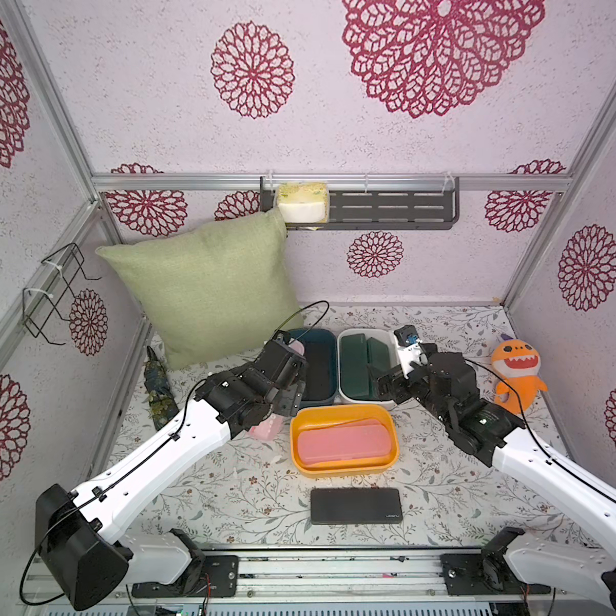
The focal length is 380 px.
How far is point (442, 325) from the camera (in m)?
1.20
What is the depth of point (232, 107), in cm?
83.3
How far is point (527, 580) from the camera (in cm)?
62.2
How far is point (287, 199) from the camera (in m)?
0.92
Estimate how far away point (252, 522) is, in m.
0.82
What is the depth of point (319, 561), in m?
0.79
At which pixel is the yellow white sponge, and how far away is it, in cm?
(298, 201), 91.7 cm
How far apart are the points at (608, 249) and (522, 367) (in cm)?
32.7
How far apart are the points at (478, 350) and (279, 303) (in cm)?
60.9
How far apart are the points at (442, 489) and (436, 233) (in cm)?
69.5
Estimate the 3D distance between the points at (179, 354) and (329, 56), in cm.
77.9
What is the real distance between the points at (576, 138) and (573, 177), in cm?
8.8
